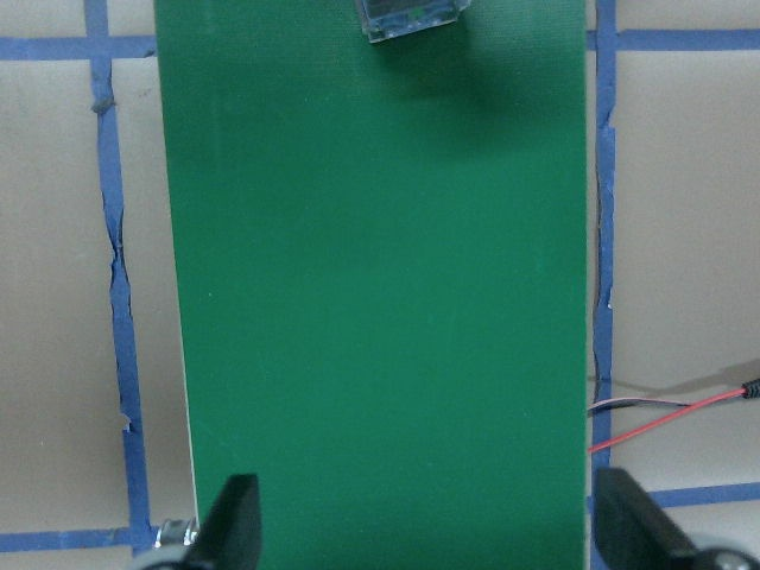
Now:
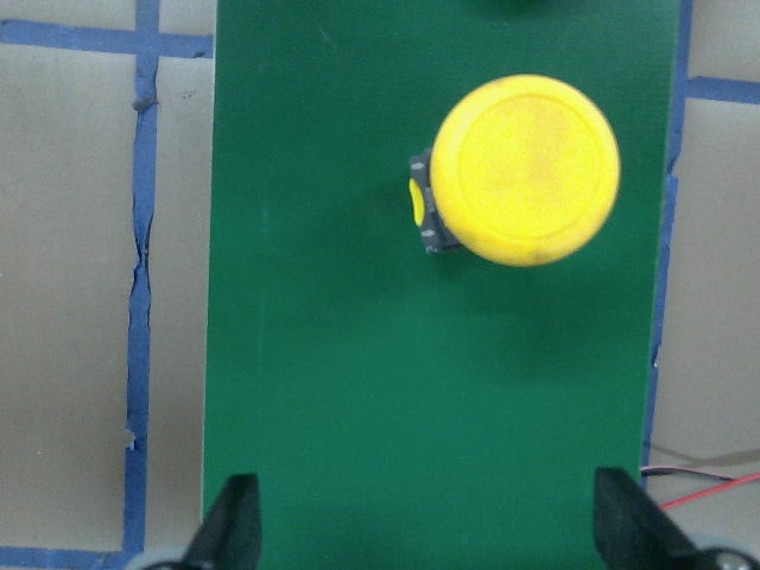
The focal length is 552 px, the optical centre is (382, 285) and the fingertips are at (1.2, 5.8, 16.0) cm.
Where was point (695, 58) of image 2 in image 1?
[621, 12]
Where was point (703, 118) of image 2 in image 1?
[635, 68]
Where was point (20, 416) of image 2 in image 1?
[20, 408]
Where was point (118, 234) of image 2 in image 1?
[92, 232]
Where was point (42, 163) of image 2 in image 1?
[12, 171]
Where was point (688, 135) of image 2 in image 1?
[621, 86]
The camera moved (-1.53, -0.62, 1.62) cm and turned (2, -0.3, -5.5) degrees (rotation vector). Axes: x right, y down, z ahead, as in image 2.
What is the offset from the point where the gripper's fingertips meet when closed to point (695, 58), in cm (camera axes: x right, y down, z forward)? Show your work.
Match in image 1: (621, 12)
Lens distortion: small
Corrected for the turn = (621, 12) rotated by (-2, 0.3, 5.5) degrees = (644, 59)
Shift in x = 644 − 695 = -51 px
Pixels from centre = 644 − 382 = 262 px
Depth = (focal length × move right − pixels from centre × move ahead) ÷ shift = (552 × (-1.53) − 262 × 1.62) ÷ (-51) = (-844.56 − 424.44) ÷ (-51) = -1269 ÷ (-51) = 24.9 cm
Right of the camera = (x − centre x) × depth ÷ focal length = (695 − 382) × 24.9 ÷ 552 = 14.1 cm
Down from the camera = (y − centre y) × depth ÷ focal length = (58 − 285) × 24.9 ÷ 552 = -10.2 cm
Offset = (right, down, depth) − fingertips = (14.1, -10.2, 24.9) − (1.2, 5.8, 16.0) = (12.9, -16.0, 8.9) cm
Would closing now pinch that exact spot? no
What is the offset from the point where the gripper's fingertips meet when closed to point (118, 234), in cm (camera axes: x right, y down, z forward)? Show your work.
Match in image 1: (92, 232)
Lens distortion: small
Corrected for the turn = (92, 232) rotated by (-2, 0.3, 5.5) degrees = (102, 224)
Shift in x = 102 − 118 = -16 px
Pixels from centre = 102 − 382 = -280 px
Depth = (focal length × move right − pixels from centre × move ahead) ÷ shift = (552 × (-1.53) − (-280) × 1.62) ÷ (-16) = (-844.56 − (-453.6)) ÷ (-16) = -390.96 ÷ (-16) = 24.4 cm
Right of the camera = (x − centre x) × depth ÷ focal length = (118 − 382) × 24.4 ÷ 552 = -11.7 cm
Down from the camera = (y − centre y) × depth ÷ focal length = (234 − 285) × 24.4 ÷ 552 = -2.3 cm
Offset = (right, down, depth) − fingertips = (-11.7, -2.3, 24.4) − (1.2, 5.8, 16.0) = (-12.9, -8.1, 8.4) cm
Would closing now pinch that exact spot? no
